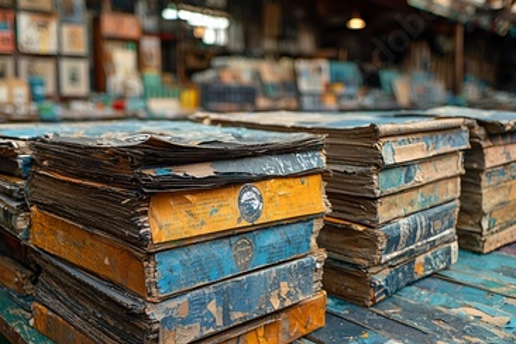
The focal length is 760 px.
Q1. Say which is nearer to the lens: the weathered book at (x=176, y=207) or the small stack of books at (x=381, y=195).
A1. the weathered book

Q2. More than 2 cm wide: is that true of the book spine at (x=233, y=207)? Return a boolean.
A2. true

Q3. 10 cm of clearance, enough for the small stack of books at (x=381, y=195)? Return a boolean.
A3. false

